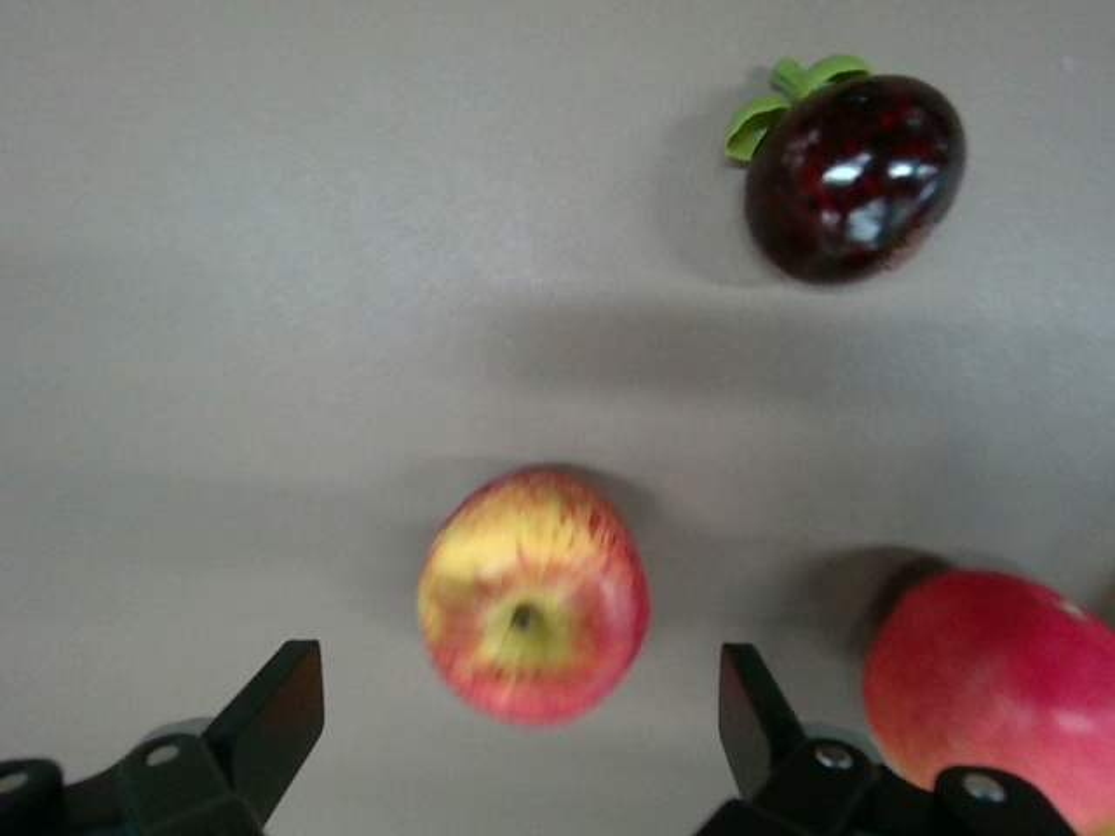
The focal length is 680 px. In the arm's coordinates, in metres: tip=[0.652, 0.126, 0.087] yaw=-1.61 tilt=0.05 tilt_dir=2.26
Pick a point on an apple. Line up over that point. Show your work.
Apple: pixel (532, 584)
Where the gripper would land: (532, 624)
Offset right in the picture ≈ 0.000 m
Offset up in the picture ≈ 0.013 m
Picture right, in the arm's axes = (cos(yaw), sin(yaw)) = (cos(-1.61), sin(-1.61)) = (-0.039, -0.999)
Picture up, in the arm's axes = (-sin(yaw), cos(yaw)) = (0.999, -0.039)
Move = offset right * picture right + offset up * picture up = 0.000 * (-0.039, -0.999) + 0.013 * (0.999, -0.039) = (0.013, -0.001) m
New position = tip + move = (0.652, 0.126) + (0.013, -0.001) = (0.665, 0.125) m
Distance to move = sqrt(0.013^2 + (-0.001)^2) = 0.013 m
Lined up to begin with (within 0.02 m)? 0.013 < 0.02, so yes
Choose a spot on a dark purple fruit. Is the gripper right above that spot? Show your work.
Dark purple fruit: pixel (854, 175)
Where the gripper would land: (532, 624)
Offset right in the picture ≈ 0.091 m
Offset up in the picture ≈ 0.126 m
Picture right, in the arm's axes = (cos(yaw), sin(yaw)) = (cos(-1.61), sin(-1.61)) = (-0.039, -0.999)
Picture up, in the arm's axes = (-sin(yaw), cos(yaw)) = (0.999, -0.039)
Move = offset right * picture right + offset up * picture up = 0.091 * (-0.039, -0.999) + 0.126 * (0.999, -0.039) = (0.122, -0.096) m
New position = tip + move = (0.652, 0.126) + (0.122, -0.096) = (0.774, 0.030) m
Distance to move = sqrt(0.122^2 + (-0.096)^2) = 0.155 m
Lined up (within 0.02 m)? 0.155 >= 0.02, so no
